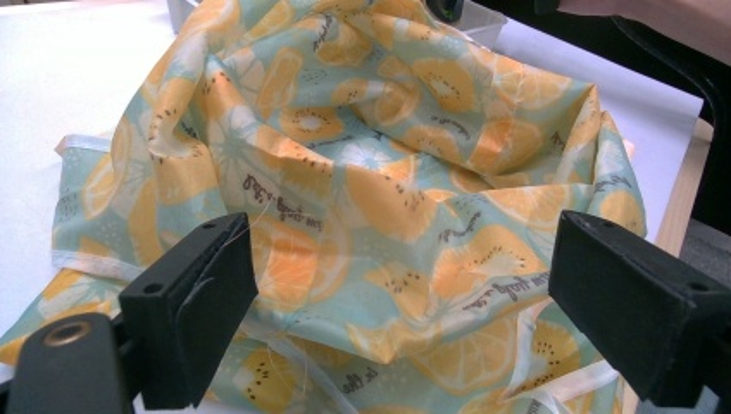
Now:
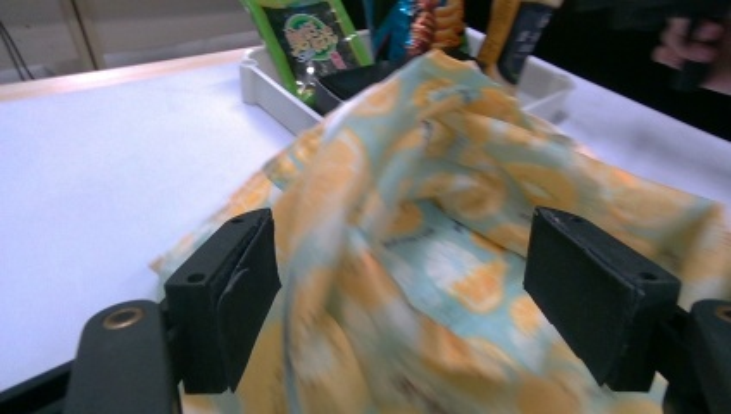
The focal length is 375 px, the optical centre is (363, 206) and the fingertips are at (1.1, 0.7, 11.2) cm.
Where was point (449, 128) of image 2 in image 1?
[359, 32]
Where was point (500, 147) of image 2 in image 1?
[405, 44]
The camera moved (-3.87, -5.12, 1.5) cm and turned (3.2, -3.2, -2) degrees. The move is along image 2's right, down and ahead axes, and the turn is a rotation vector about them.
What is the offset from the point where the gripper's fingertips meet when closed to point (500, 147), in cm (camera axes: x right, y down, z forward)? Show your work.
Match in image 1: (405, 44)
Lens distortion: small
Without the rotation = (405, 44) rotated by (-3.2, 3.2, 2) degrees = (430, 69)
Disparity in y = 69 - 147 = -78 px
Pixels from centre = 69 - 206 = -137 px
Depth = (focal length * move down - pixels from centre * move ahead) / disparity = (375 * (-5.12) - (-137) * 1.5) / (-78) = (-1920 - (-205.5)) / (-78) = -1714.5 / (-78) = 22.0 cm
Right of the camera = (x - centre x) * depth / focal length = (500 - 363) * 22.0 / 375 = 8.0 cm
Down from the camera = (y - centre y) * depth / focal length = (147 - 206) * 22.0 / 375 = -3.5 cm
From the fingertips = (right, down, depth) - fingertips = (8.0, -3.5, 22.0) - (1.1, 0.7, 11.2) = (6.9, -4.2, 10.8) cm
Between the fingers? no
